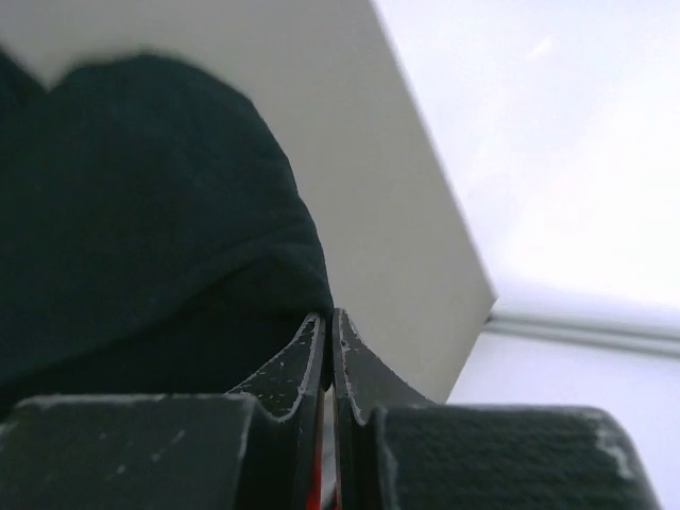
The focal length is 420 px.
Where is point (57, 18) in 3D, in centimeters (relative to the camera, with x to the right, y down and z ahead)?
(-18.2, -15.5, 26.6)

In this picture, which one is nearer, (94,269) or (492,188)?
(94,269)

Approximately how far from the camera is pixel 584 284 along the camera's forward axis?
0.594 m

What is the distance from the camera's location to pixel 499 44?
1.453 ft

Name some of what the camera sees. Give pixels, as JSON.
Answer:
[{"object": "dark fabric", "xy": [138, 213]}]

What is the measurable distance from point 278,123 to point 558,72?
29.6 centimetres

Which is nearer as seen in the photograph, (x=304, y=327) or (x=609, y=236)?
(x=304, y=327)

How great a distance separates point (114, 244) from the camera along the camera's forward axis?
0.237 meters

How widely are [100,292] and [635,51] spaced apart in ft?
1.597

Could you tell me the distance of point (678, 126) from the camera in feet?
1.331

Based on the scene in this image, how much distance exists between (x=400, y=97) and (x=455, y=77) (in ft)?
0.228

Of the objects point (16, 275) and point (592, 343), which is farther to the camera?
point (592, 343)

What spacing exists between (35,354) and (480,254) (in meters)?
0.596

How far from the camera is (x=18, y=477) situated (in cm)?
3.0

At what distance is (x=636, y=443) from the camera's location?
50.0 centimetres

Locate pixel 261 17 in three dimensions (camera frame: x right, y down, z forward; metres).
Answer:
(-0.071, -0.219, 0.376)

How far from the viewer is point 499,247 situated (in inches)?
24.95

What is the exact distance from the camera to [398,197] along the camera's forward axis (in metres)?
0.521
